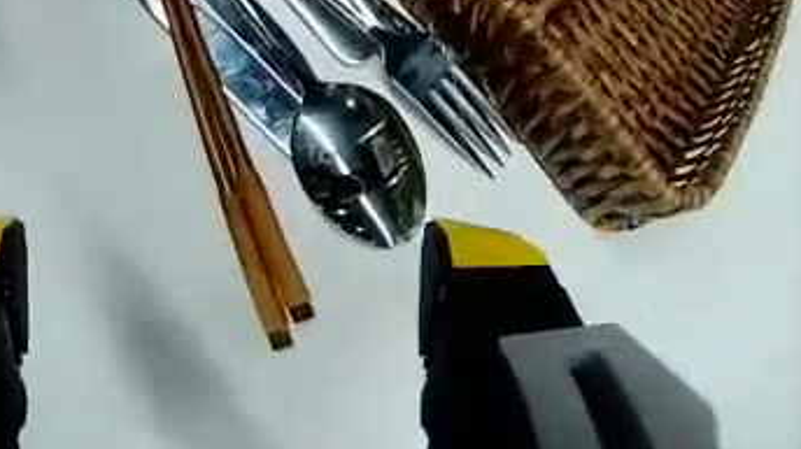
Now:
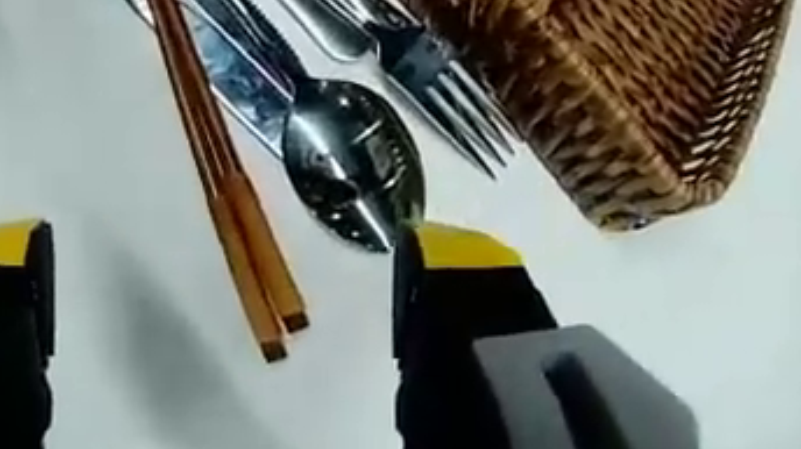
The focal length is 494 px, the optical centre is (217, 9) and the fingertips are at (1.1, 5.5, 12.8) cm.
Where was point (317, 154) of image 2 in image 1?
[324, 152]
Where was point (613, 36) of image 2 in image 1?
[611, 42]
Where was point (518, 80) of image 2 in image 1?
[516, 85]
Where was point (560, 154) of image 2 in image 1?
[555, 157]
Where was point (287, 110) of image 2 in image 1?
[296, 111]
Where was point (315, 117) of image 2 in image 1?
[323, 118]
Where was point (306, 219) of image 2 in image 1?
[313, 214]
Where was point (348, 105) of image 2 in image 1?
[354, 107]
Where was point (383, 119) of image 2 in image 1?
[386, 121]
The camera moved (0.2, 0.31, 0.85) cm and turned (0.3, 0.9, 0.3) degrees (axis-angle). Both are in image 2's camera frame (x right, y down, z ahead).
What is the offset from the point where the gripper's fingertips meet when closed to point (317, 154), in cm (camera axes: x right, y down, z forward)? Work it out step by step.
In image 1: (324, 152)
Lens distortion: small
Corrected for the turn = (324, 152) rotated by (-0.3, -0.9, -0.3) degrees = (317, 154)
Disparity in x = 317 - 317 = 0 px, too small to triangulate
Depth: about 16.3 cm
Right of the camera: about 3.5 cm
Down from the camera: about 5.0 cm
Offset = (right, down, depth) - fingertips = (3.5, 5.0, 16.3) - (1.1, 5.5, 12.8) = (2.4, -0.5, 3.5) cm
Between the fingers? no
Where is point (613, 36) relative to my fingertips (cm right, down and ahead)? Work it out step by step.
In image 1: (611, 42)
Lens distortion: significant, but it mostly cancels in the depth
Corrected for the turn = (611, 42) rotated by (-0.3, -0.9, -0.3) degrees = (599, 42)
Disparity in x = 599 - 613 = -14 px
Pixels from centre = 599 - 217 = 382 px
Depth = (focal length * move right - pixels from centre * move ahead) / disparity = (494 * 0.2 - 382 * 0.85) / (-14) = (98.8 - 324.7) / (-14) = -225.9 / (-14) = 16.1 cm
Right of the camera: about 17.0 cm
Down from the camera: about 1.1 cm
Offset = (right, down, depth) - fingertips = (17.0, 1.1, 16.1) - (1.1, 5.5, 12.8) = (15.9, -4.4, 3.3) cm
Between the fingers? no
